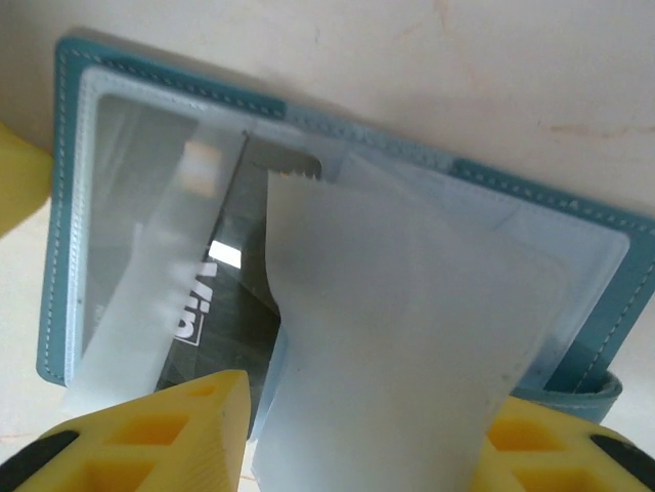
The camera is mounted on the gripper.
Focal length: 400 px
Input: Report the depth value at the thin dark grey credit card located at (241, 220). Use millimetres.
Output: Maybe 102 millimetres.
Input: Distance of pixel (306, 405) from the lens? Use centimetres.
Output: 9 centimetres.
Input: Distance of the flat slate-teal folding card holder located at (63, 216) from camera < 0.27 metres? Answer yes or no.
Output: yes
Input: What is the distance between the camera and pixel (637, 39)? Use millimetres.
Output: It's about 85 millimetres away.
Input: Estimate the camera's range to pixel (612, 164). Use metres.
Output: Close to 0.09 metres.
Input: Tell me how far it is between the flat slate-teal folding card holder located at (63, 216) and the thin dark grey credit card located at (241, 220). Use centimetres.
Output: Estimated: 5 centimetres.
